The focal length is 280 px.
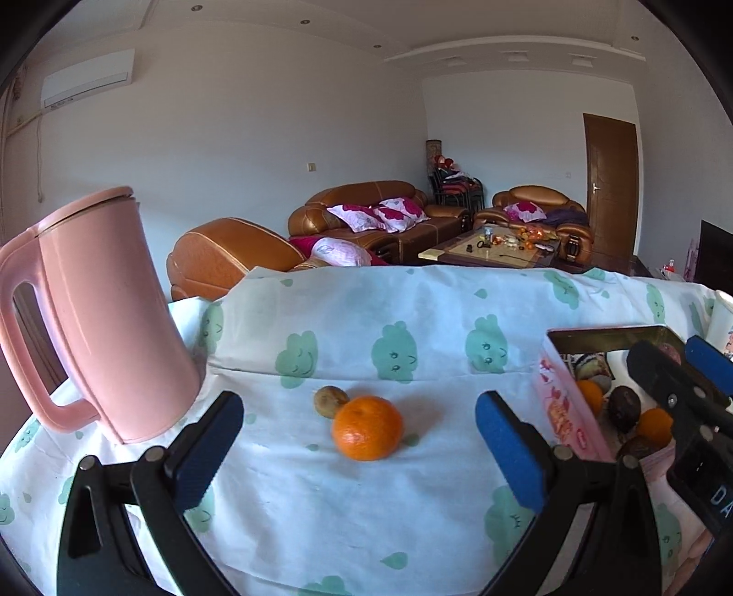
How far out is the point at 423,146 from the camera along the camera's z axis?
12.602 feet

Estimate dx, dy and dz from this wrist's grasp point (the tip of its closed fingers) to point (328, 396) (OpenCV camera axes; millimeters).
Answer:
(-22, 28, 73)

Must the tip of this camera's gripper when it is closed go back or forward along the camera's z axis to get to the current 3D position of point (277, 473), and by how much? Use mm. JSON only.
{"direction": "forward", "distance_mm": 33}

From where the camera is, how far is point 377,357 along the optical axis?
267 millimetres

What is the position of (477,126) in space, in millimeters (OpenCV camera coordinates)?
(1823, -2878, 3318)

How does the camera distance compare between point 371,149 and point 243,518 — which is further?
point 371,149

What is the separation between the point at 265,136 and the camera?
80.72 inches

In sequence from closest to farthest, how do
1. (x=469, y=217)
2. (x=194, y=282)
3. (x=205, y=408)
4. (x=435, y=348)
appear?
(x=205, y=408) → (x=435, y=348) → (x=194, y=282) → (x=469, y=217)

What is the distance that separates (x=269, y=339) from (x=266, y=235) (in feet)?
3.195

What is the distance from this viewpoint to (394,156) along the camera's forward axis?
3.396 meters

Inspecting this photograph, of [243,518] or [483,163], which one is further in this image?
[483,163]

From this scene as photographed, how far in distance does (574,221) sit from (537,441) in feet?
12.199

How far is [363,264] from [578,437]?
124.3 centimetres

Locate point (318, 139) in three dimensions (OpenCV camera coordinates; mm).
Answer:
(-412, -1796, 2474)

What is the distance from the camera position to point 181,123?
1452 millimetres

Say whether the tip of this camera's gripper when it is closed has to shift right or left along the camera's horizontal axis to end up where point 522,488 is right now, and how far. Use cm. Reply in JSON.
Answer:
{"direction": "right", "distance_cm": 4.9}

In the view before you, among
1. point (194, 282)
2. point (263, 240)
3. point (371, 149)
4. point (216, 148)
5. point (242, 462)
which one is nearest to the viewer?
point (242, 462)

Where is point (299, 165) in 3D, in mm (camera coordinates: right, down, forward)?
(-571, -1443, 2415)

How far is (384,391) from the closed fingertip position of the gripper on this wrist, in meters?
0.109

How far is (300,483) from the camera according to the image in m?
0.157

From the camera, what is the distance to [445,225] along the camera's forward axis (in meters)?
2.775

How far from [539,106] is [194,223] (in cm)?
458.2

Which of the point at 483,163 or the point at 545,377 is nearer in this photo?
the point at 545,377

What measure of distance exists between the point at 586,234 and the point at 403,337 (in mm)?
3346

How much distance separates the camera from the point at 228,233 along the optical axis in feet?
3.570

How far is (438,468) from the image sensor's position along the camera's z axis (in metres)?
0.159

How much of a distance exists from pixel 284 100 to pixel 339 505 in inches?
116.28
